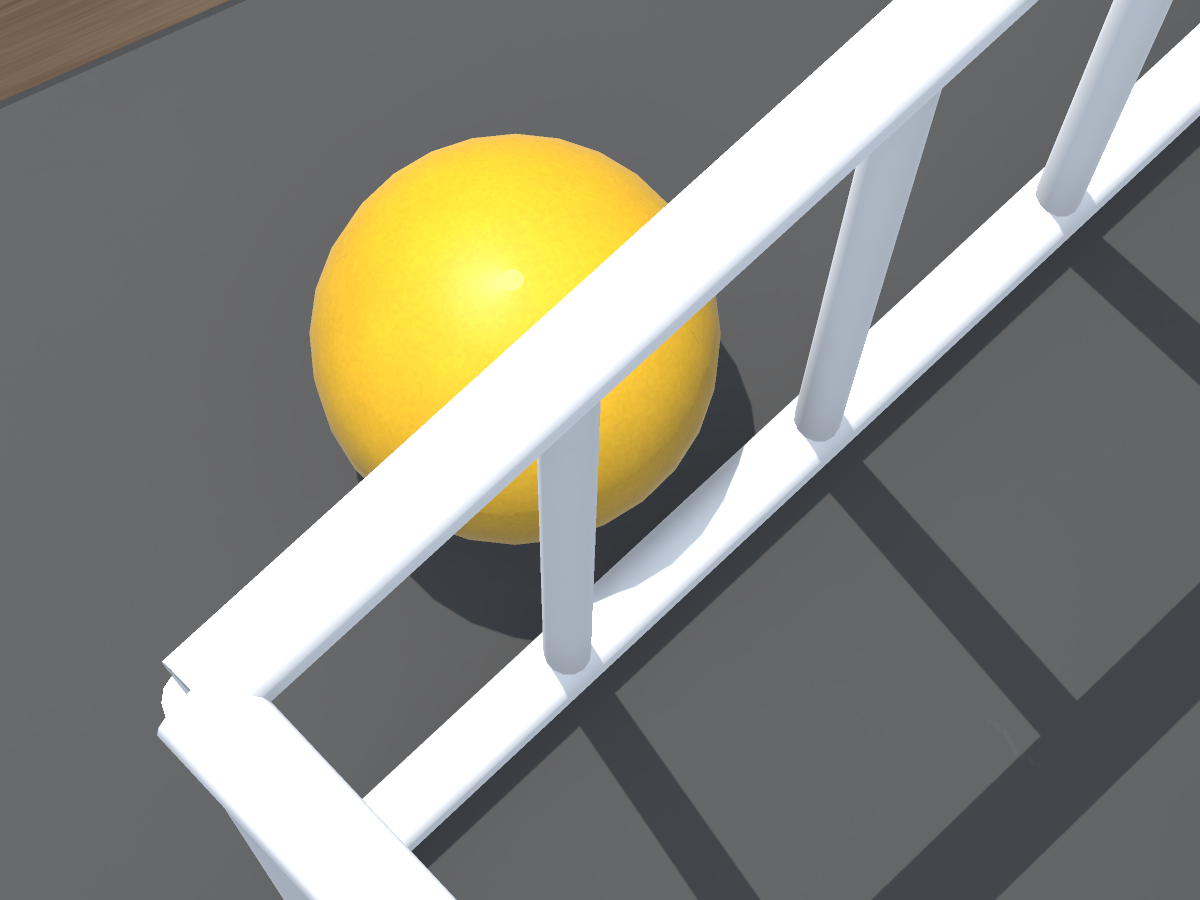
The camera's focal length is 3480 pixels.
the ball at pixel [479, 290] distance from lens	48.5 cm.
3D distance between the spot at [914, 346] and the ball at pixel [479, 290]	8.1 cm.
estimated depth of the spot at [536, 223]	48.8 cm.
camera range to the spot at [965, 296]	53.5 cm.
